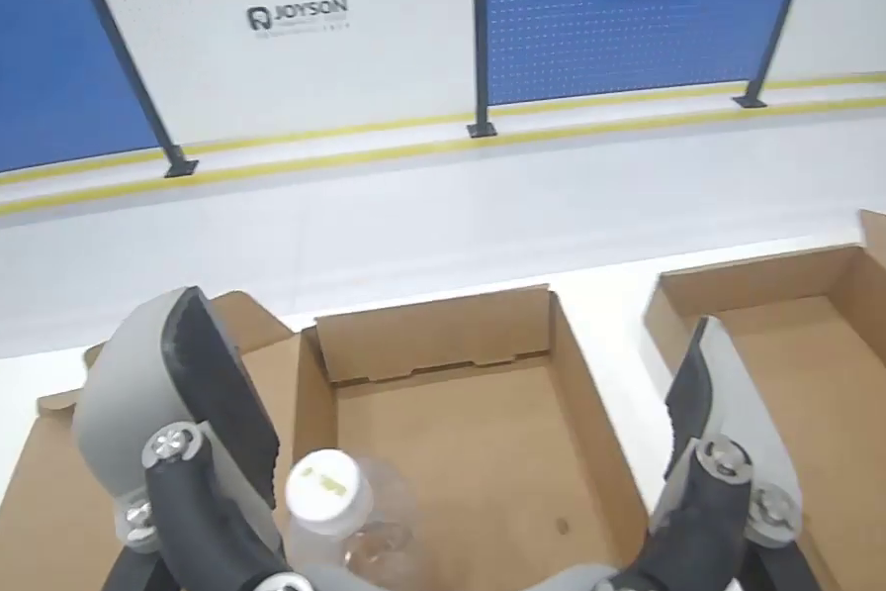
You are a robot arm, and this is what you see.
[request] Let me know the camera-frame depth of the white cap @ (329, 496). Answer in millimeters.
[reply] 183 mm.
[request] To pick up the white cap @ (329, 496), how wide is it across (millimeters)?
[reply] 30 mm.
